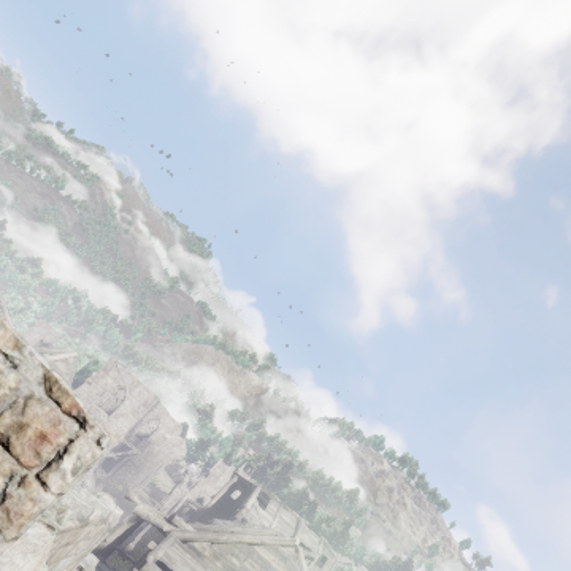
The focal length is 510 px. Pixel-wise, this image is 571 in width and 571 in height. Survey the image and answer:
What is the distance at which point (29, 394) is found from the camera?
3300 mm

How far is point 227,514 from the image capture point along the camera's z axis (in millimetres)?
44735

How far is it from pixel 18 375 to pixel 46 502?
0.81 metres

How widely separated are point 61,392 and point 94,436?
35 cm

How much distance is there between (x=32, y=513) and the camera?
3.07 m

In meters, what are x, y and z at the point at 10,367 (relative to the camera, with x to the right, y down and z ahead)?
(-1.69, 0.56, 3.35)

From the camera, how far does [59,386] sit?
11.0ft

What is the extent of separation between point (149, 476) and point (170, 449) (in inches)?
176

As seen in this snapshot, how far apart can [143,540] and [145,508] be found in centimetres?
2901

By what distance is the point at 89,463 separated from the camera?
130 inches

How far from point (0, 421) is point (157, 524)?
2393cm

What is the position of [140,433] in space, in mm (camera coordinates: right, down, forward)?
(-21345, 23000, 76229)

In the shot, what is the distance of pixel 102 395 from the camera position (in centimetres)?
4905

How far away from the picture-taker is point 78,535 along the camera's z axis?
9.35 meters

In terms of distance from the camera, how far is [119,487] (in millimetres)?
62712

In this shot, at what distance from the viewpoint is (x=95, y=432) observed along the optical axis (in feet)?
10.8

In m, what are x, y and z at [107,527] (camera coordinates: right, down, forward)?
(-4.35, 6.06, 12.24)
